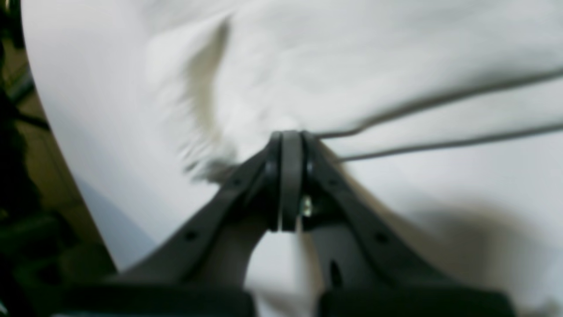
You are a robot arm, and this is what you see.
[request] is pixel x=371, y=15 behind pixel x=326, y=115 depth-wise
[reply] Nope.
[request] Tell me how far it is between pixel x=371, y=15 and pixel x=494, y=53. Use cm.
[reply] It comes to 4.2cm.
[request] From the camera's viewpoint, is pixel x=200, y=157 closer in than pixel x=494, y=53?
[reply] Nope.
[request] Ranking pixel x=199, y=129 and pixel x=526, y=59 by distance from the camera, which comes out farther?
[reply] Pixel x=199, y=129 lies farther out.
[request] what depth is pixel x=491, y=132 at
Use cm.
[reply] Pixel x=491, y=132 sits about 8.4cm away.
